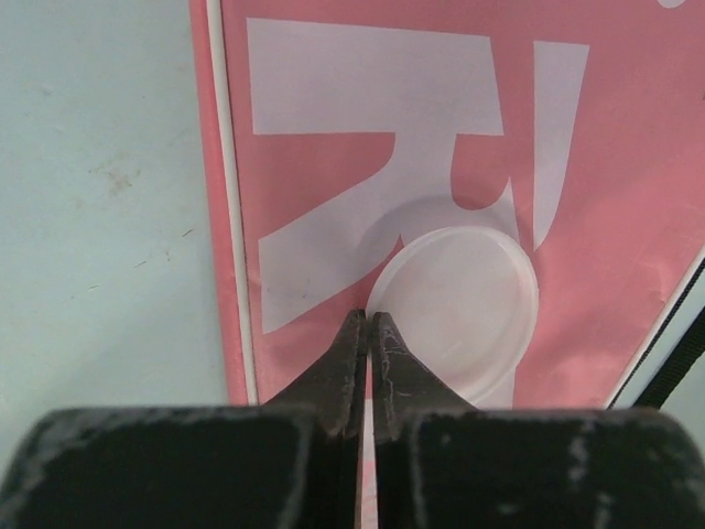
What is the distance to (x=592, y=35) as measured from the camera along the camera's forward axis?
0.447 feet

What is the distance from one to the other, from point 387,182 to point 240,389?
0.284ft

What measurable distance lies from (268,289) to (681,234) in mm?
156

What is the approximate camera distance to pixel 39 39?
0.12 meters

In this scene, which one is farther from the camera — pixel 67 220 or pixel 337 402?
pixel 67 220

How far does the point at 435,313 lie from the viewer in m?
0.16

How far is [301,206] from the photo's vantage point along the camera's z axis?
13.7cm

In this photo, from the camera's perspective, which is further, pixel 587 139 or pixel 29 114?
pixel 587 139

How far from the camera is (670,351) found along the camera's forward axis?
225mm

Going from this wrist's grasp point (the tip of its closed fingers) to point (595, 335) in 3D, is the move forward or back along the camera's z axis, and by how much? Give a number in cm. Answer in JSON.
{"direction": "forward", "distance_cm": 3.8}

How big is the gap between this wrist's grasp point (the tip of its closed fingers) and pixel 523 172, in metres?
0.07

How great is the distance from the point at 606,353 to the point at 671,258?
0.05 meters

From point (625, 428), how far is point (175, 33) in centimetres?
13.4

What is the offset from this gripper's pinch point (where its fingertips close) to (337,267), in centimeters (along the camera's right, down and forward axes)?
(-1.0, -1.7, -0.2)

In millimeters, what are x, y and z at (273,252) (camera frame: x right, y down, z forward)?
(-23, -3, 141)

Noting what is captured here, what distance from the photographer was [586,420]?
0.107 ft

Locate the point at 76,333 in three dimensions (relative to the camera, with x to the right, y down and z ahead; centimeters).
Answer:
(-8.6, 2.2, 15.2)

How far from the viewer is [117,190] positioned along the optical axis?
13.8 cm

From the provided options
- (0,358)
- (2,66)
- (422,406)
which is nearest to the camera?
(422,406)

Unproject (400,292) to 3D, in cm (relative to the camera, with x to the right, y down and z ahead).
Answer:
(1.6, 0.9, 15.5)

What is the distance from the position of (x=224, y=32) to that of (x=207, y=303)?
0.269ft

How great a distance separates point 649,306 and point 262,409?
7.78 inches

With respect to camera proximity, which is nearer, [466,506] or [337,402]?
[466,506]

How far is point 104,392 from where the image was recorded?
162mm

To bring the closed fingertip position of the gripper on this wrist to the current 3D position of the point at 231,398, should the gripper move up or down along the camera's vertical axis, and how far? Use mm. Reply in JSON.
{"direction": "down", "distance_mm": 30}

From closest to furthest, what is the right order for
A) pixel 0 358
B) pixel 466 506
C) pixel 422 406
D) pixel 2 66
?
pixel 466 506, pixel 422 406, pixel 2 66, pixel 0 358

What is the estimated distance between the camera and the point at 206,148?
13.6cm
